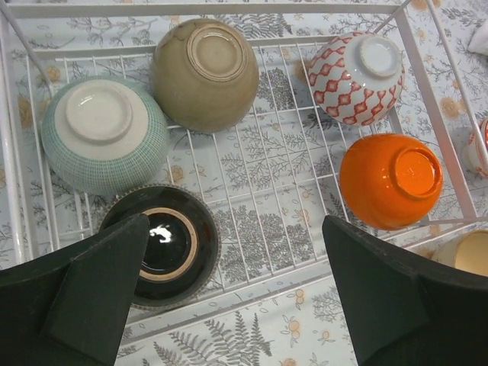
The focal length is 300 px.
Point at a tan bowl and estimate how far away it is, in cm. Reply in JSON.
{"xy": [203, 70], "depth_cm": 25.5}
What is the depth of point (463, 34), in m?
0.536
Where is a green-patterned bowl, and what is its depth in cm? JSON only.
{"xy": [105, 136], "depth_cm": 22.8}
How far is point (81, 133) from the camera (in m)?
0.223
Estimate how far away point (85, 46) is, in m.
0.340
